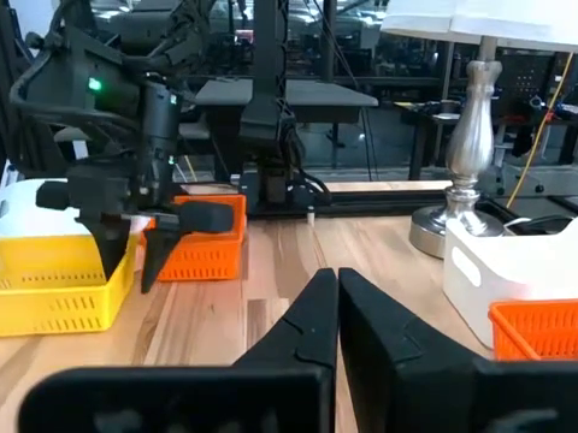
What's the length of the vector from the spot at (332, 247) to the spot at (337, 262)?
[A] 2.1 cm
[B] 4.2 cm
B
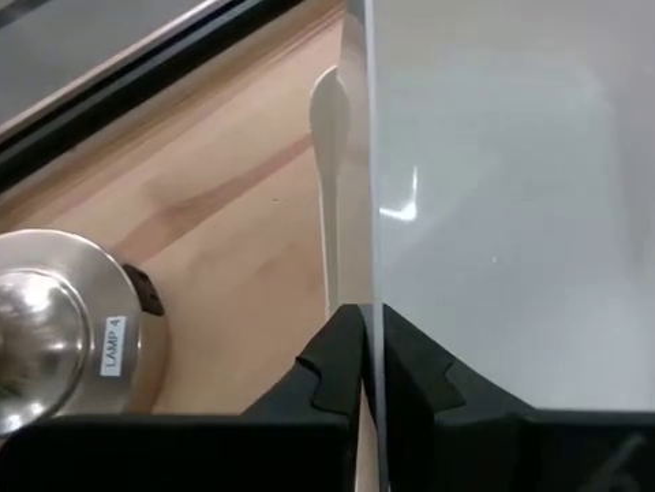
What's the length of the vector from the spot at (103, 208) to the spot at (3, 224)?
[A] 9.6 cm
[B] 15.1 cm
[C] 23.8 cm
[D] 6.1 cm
D
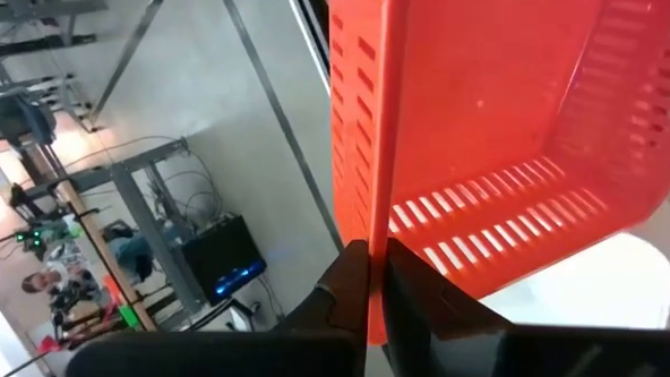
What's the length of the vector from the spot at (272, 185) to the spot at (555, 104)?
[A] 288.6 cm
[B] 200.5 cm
B
